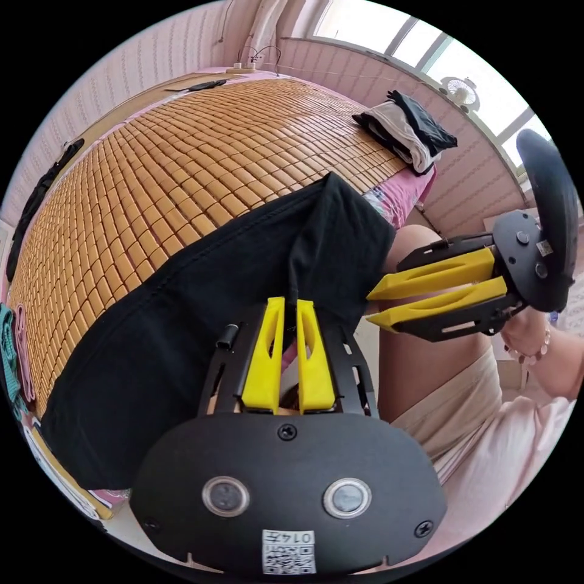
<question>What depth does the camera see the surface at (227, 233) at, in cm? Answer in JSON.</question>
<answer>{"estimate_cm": 19.4}</answer>
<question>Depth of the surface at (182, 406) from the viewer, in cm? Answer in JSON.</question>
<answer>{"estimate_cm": 14.5}</answer>
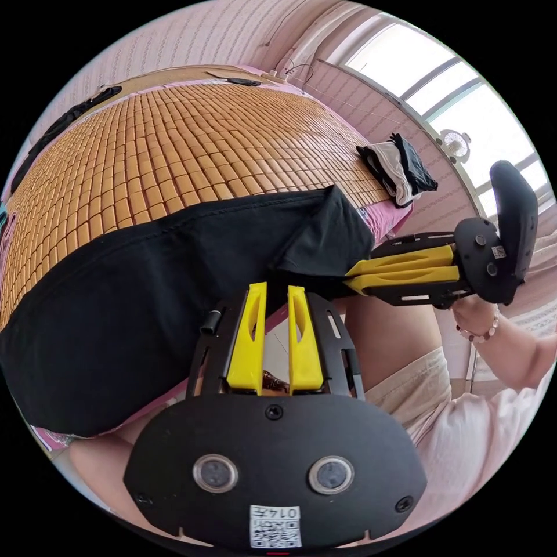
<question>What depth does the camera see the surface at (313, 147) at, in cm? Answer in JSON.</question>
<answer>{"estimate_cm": 36.9}</answer>
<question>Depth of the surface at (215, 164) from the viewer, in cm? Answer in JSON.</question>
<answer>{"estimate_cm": 23.0}</answer>
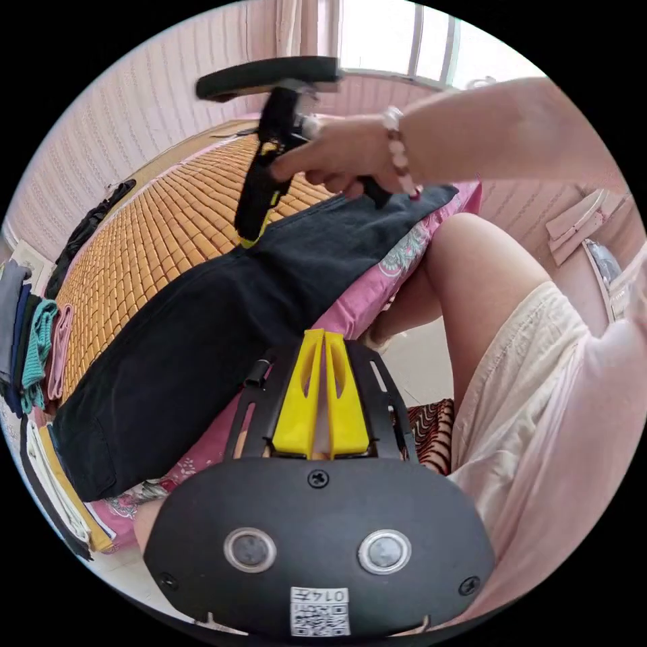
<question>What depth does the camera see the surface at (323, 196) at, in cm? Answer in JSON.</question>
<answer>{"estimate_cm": 32.4}</answer>
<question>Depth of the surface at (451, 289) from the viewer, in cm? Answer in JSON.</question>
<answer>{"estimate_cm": 27.7}</answer>
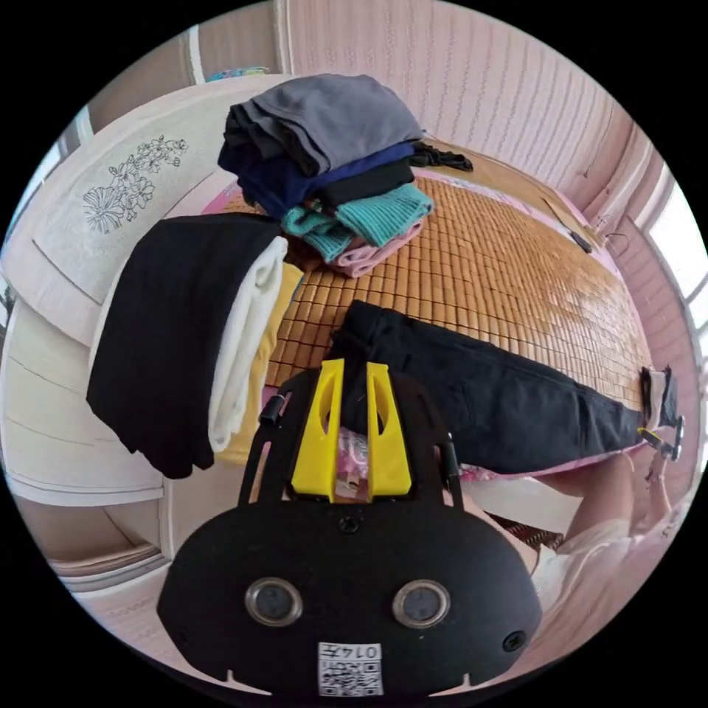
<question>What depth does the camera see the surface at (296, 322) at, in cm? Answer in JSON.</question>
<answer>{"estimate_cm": 38.8}</answer>
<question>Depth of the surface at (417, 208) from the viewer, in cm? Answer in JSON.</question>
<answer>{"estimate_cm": 30.5}</answer>
